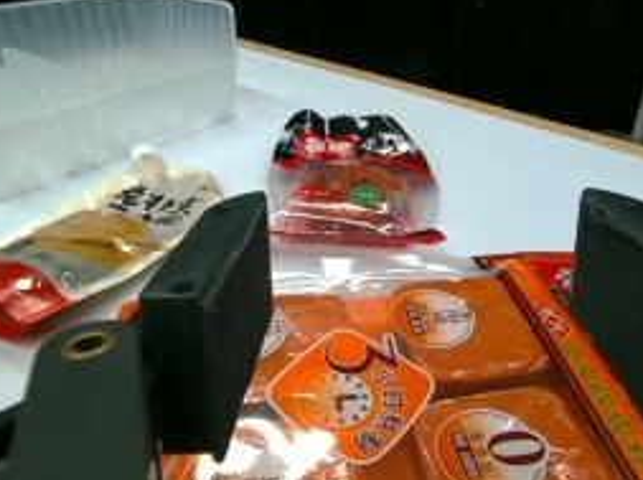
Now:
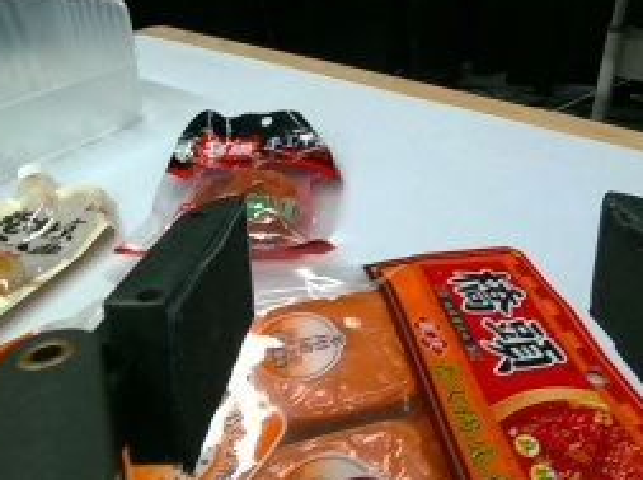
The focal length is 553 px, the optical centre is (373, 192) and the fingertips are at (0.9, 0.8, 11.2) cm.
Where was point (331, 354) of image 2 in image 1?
[464, 327]
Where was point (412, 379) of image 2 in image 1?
[545, 355]
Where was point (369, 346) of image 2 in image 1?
[499, 323]
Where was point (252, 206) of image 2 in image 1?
[365, 196]
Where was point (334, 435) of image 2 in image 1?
[481, 395]
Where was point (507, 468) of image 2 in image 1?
out of view
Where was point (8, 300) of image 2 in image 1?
[142, 261]
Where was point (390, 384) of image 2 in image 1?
[525, 357]
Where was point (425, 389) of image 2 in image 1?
[559, 365]
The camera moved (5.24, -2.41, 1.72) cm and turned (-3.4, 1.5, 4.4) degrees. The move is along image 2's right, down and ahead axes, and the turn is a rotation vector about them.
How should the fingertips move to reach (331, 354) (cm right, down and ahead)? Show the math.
In image 1: (464, 327)
Lens distortion: small
With the camera's turn undone = (464, 327) rotated by (3.4, -1.5, -4.4) degrees = (457, 286)
Shift in x = 457 - 331 = 126 px
Pixels from centre = 457 - 373 = 84 px
Depth = (focal length × move right - pixels from centre × move ahead) / shift = (553 × 5.24 - 84 × 1.72) / 126 = (2897.72 - 144.48) / 126 = 2753.24 / 126 = 21.9 cm
Right of the camera = (x - centre x) × depth / focal length = (331 - 373) × 21.9 / 553 = -1.7 cm
Down from the camera = (y - centre y) × depth / focal length = (354 - 192) × 21.9 / 553 = 6.4 cm
From the fingertips = (right, down, depth) - fingertips = (-1.7, 6.4, 21.9) - (0.9, 0.8, 11.2) = (-2.6, 5.6, 10.7) cm
Between the fingers? no
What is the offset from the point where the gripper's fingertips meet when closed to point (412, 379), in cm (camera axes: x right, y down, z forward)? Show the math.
In image 1: (545, 355)
Lens distortion: small
With the camera's turn undone = (545, 355) rotated by (3.4, -1.5, -4.4) degrees = (537, 306)
Shift in x = 537 - 412 = 125 px
Pixels from centre = 537 - 373 = 164 px
Depth = (focal length × move right - pixels from centre × move ahead) / shift = (553 × 5.24 - 164 × 1.72) / 125 = (2897.72 - 282.08) / 125 = 2615.64 / 125 = 20.9 cm
Right of the camera = (x - centre x) × depth / focal length = (412 - 373) × 20.9 / 553 = 1.5 cm
Down from the camera = (y - centre y) × depth / focal length = (379 - 192) × 20.9 / 553 = 7.1 cm
From the fingertips = (right, down, depth) - fingertips = (1.5, 7.1, 20.9) - (0.9, 0.8, 11.2) = (0.6, 6.3, 9.7) cm
Between the fingers? no
